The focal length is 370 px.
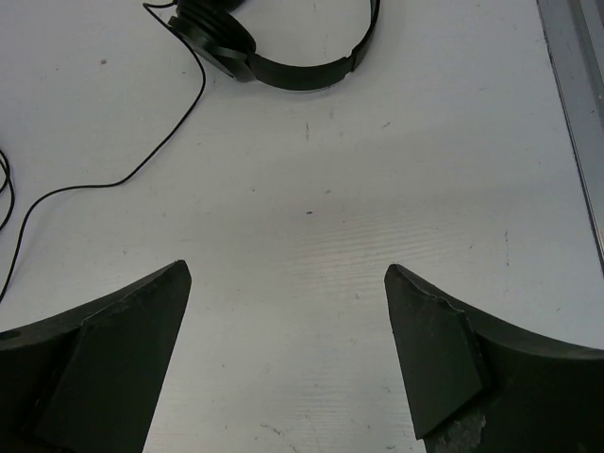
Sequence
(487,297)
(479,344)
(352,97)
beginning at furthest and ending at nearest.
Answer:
(352,97), (487,297), (479,344)

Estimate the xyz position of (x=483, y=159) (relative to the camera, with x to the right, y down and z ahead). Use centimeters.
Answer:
(13.3, -5.3, 26.9)

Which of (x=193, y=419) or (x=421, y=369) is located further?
(x=193, y=419)

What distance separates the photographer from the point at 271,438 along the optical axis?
0.265m

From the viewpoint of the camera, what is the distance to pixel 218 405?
0.912 feet

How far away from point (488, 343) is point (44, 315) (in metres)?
0.371

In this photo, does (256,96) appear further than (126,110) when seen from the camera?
No

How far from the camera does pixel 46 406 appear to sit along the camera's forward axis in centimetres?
6.7

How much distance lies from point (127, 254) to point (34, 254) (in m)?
0.101

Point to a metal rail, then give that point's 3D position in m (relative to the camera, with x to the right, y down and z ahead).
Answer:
(576, 113), at (0.201, -0.087, 0.268)

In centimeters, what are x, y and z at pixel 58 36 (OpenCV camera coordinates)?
(-25.8, -20.7, 38.7)

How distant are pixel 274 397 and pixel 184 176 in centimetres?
19.5

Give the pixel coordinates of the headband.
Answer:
[302, 71]

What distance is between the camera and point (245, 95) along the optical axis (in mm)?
323

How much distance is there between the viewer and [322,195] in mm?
291

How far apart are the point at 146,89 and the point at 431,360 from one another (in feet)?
1.155

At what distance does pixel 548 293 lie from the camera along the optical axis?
0.798 ft

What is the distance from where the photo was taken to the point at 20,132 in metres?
0.373

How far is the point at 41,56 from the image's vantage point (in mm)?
387
